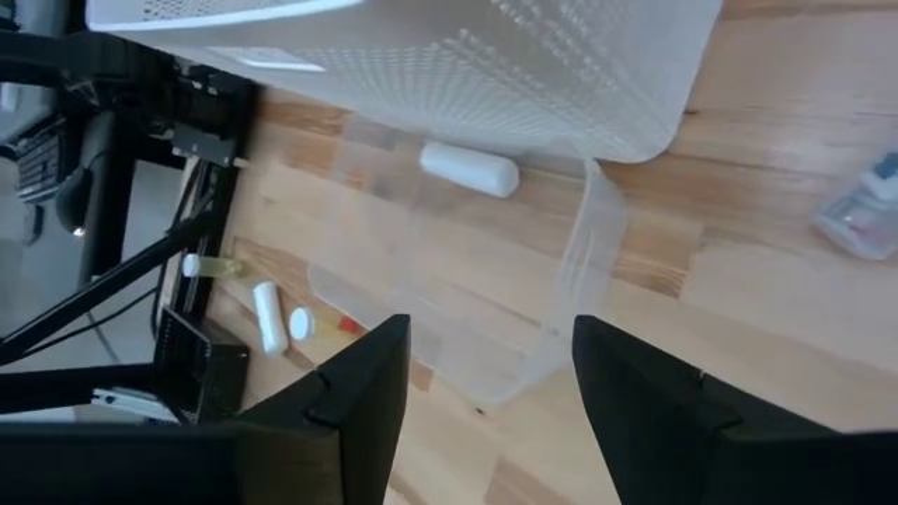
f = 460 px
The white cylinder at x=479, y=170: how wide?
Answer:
Looks like 2.5 cm.
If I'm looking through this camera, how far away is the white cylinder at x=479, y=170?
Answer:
Roughly 31.1 cm from the viewpoint.
